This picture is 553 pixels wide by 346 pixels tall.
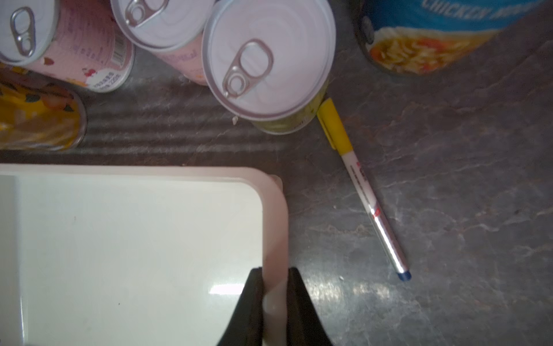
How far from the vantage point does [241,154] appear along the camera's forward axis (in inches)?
6.88

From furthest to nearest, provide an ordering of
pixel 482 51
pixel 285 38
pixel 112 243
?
pixel 112 243, pixel 482 51, pixel 285 38

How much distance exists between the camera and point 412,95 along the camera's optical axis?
5.89 inches

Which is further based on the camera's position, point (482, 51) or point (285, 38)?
point (482, 51)

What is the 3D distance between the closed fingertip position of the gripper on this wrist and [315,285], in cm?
9.1

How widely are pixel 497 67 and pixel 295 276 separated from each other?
7.73 inches

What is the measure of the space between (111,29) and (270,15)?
15.9 centimetres

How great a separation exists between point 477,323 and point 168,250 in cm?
25.5

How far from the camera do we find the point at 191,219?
176 mm

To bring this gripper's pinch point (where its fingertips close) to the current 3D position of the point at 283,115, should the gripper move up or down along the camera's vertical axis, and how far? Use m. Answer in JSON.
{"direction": "up", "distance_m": 0.079}

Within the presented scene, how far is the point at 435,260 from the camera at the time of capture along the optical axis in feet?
0.492

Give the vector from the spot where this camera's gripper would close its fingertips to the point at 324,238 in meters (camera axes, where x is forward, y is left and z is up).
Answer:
(0.070, -0.043, -0.004)

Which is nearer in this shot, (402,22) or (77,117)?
(402,22)

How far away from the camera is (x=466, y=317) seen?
0.485ft

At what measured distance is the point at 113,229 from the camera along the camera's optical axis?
0.192 metres

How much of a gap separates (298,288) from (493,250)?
168 millimetres

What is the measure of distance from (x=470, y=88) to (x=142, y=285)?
12.25 inches

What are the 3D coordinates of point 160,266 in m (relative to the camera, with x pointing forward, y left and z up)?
(0.177, 0.102, -0.082)

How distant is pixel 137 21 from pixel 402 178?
0.700 feet

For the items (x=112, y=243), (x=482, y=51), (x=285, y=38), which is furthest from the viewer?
(x=112, y=243)

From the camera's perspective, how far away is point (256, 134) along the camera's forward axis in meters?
0.172

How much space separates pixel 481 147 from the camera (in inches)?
5.60

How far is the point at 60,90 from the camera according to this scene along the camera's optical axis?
0.191 m

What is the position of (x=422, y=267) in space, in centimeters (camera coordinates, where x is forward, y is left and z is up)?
(15.2, -11.7, -7.1)

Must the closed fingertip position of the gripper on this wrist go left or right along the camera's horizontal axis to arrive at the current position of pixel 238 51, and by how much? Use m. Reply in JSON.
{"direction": "left", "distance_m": 0.020}

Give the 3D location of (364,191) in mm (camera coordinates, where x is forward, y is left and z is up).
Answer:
(148, -70, -15)

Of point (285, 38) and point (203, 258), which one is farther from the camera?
point (203, 258)
